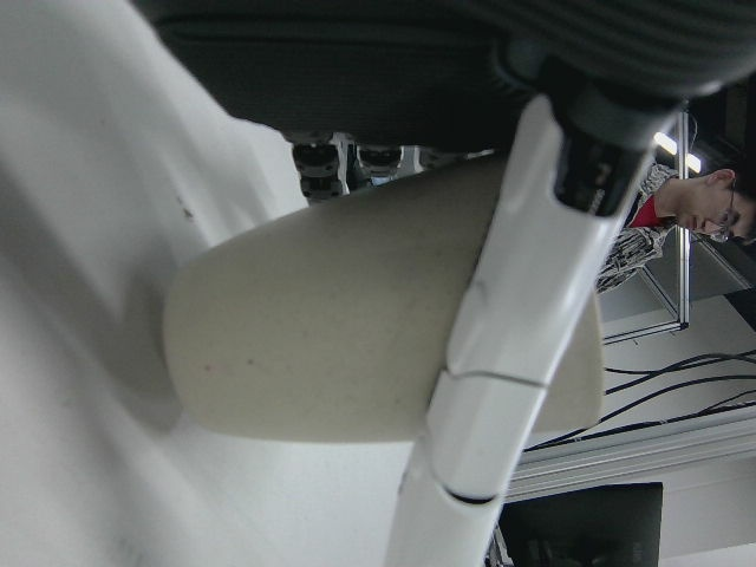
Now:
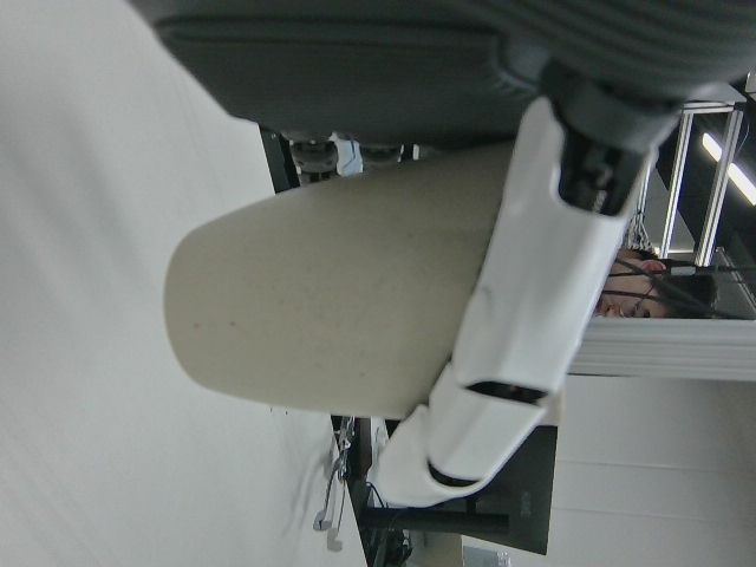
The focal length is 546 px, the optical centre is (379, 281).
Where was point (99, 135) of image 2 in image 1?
[384, 455]
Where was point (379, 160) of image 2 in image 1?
on the gripper
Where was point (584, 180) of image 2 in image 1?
on the gripper
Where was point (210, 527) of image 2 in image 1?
out of view
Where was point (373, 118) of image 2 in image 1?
on the gripper
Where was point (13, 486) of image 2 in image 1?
out of view
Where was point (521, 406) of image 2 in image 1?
moved
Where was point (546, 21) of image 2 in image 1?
on the gripper
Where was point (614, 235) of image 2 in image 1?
on the gripper
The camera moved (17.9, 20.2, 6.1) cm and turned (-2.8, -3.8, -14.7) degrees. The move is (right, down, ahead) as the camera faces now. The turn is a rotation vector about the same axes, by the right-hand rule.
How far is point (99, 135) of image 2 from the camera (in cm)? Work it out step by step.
Same point in image 1: (384, 455)
Lens distortion: small
With the camera's turn undone = (384, 455) rotated by (2.8, 3.8, 14.7) degrees = (379, 427)
Disparity in y = 427 - 135 = 292 px
Pixels from centre = 427 - 281 = 146 px
Depth = (focal length · move down - pixels from centre · move ahead) / disparity = (546 · 20.2 - 146 · 6.1) / 292 = (11029.2 - 890.6) / 292 = 10138.6 / 292 = 34.7 cm
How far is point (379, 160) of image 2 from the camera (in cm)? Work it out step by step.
Same point in image 1: it moves with the camera, so can't triangulate
Depth ≈ 15.2 cm
